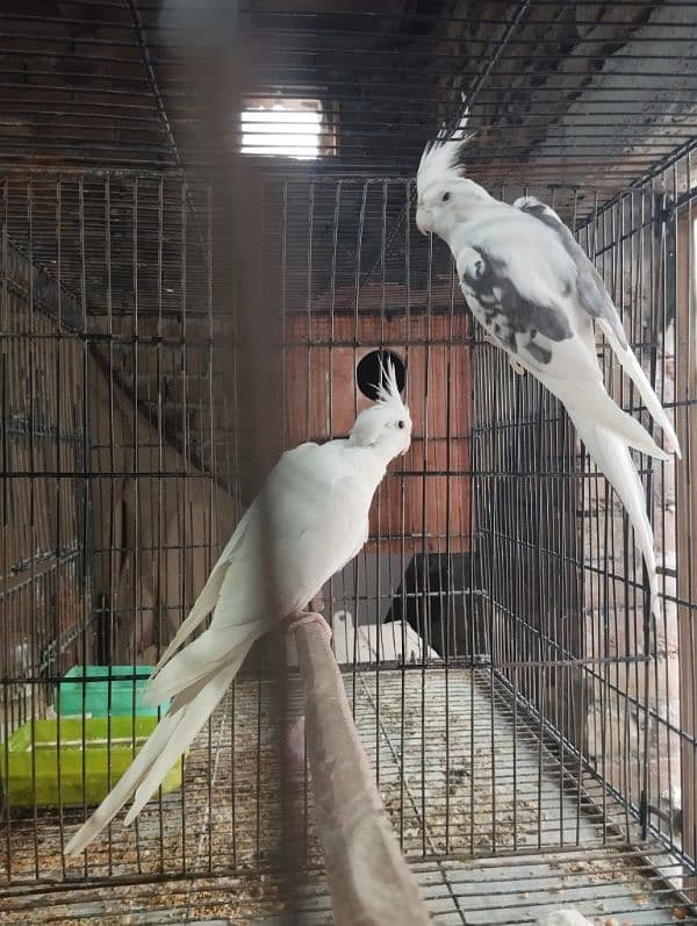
Input: Who's closer to the camera, the spot at pixel (692, 346) or the green plastic container at (102, 691)? Reply in plain English.
Output: The spot at pixel (692, 346), it seems.
Input: What's the depth of the pied cockatiel at (545, 315) in this frame? Reply in plain English.
Output: Maybe 27.7 inches.
Input: Looking at this photo, what's the depth of the spot at pixel (536, 457)? Reply in plain English.
Output: About 38.4 inches.
